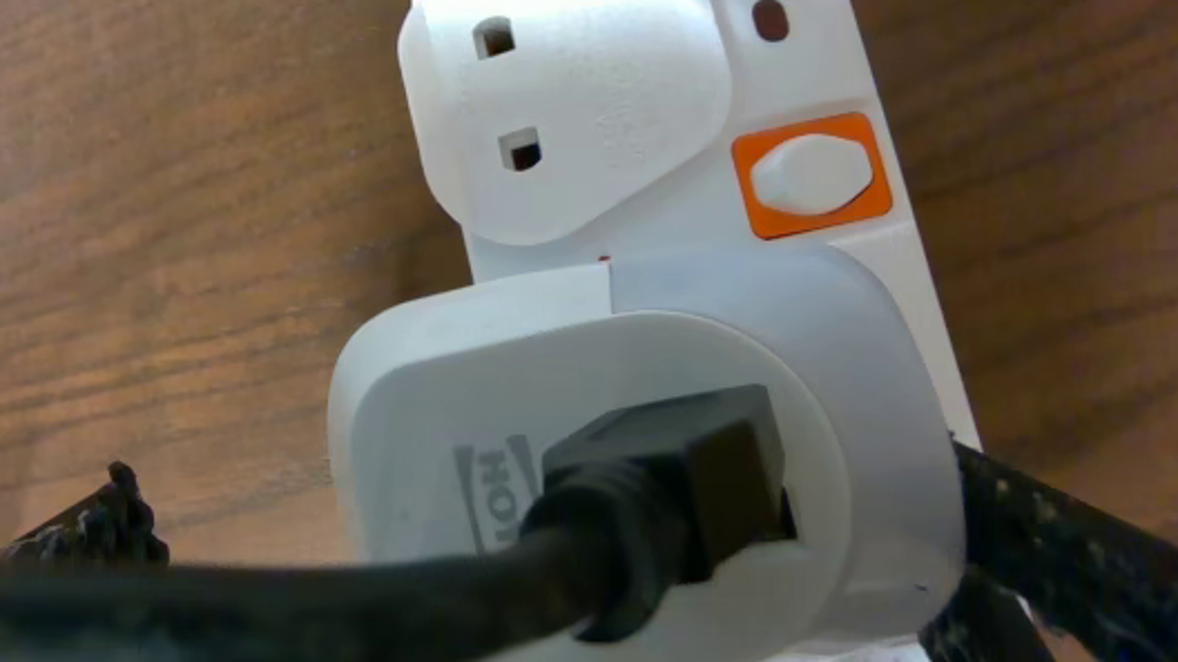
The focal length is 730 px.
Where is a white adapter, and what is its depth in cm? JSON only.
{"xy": [659, 150], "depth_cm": 10.4}
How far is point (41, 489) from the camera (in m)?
0.167
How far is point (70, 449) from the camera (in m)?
0.165
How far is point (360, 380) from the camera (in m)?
0.085
